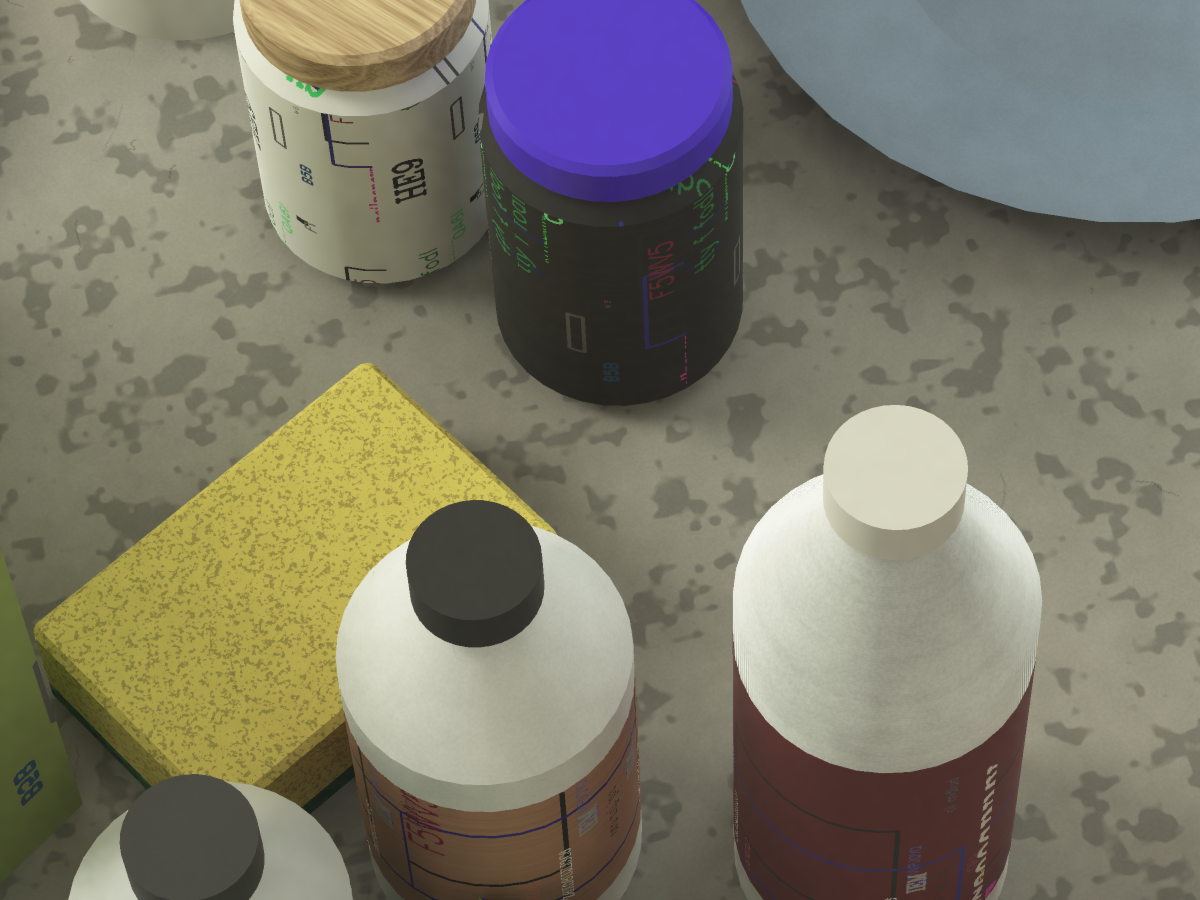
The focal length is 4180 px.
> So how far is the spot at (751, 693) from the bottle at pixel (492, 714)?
roughly 5.8 cm
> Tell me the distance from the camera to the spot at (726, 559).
roughly 107.6 cm
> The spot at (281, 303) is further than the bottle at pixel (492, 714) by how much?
roughly 18.9 cm
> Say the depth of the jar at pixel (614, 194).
roughly 101.1 cm
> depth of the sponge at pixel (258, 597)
roughly 103.6 cm
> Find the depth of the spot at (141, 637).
roughly 103.1 cm
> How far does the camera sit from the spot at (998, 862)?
roughly 100.1 cm
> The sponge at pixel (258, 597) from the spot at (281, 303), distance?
roughly 11.3 cm
